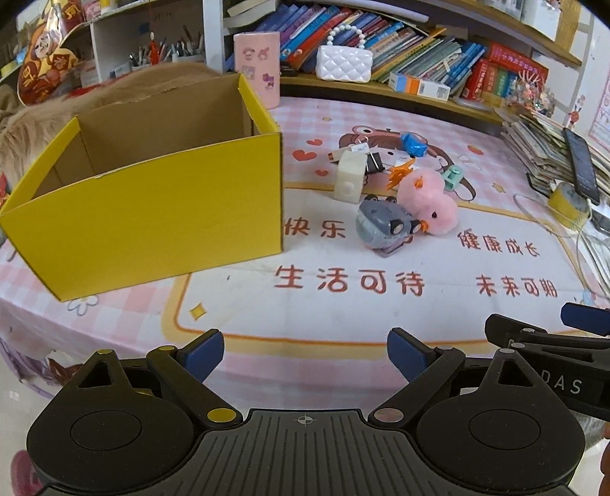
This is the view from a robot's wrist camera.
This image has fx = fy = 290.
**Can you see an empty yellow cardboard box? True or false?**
true

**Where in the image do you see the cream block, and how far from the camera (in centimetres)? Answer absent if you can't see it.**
x=349, y=179, 29.3 cm

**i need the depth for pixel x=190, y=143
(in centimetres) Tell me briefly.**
Somewhere near 34.4 cm.

